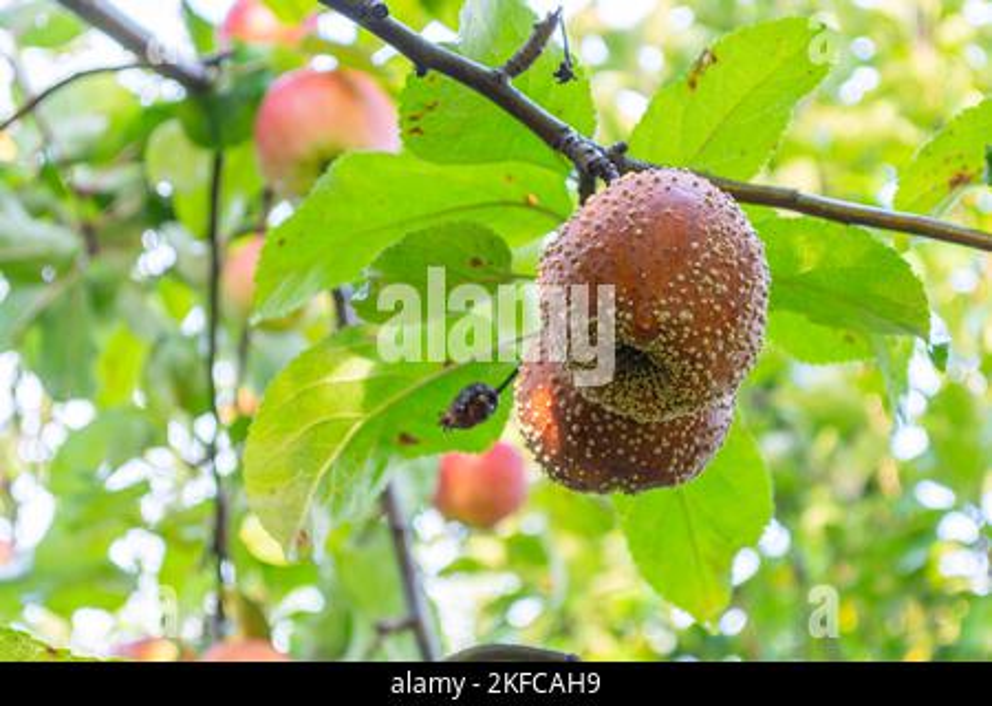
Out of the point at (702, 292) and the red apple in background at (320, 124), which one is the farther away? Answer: the red apple in background at (320, 124)
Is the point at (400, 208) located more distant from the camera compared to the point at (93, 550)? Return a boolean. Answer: false
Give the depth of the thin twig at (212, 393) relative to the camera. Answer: approximately 96.2 centimeters
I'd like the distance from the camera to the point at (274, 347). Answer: approximately 109.1 centimeters
